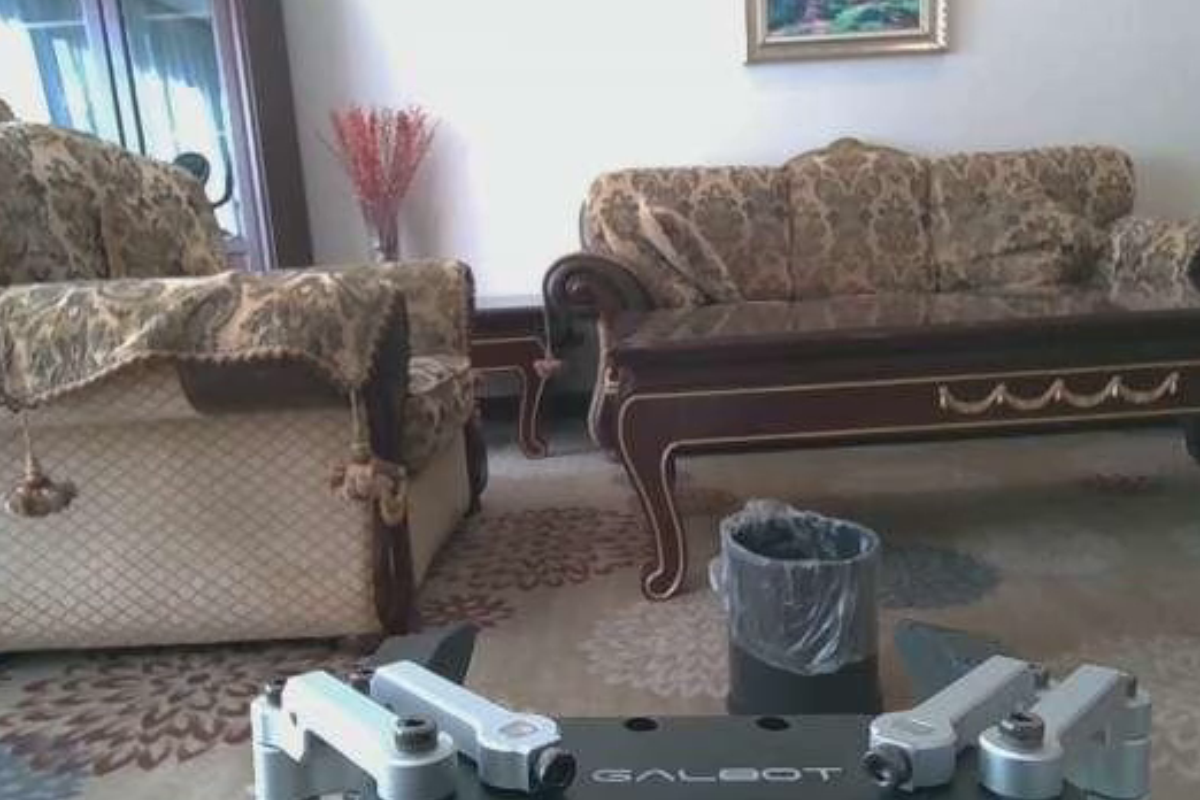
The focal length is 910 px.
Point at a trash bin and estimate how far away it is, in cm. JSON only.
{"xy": [791, 573], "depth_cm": 117.8}
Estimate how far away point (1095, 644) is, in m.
1.455
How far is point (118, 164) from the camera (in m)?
1.884
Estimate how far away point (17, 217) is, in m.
1.509
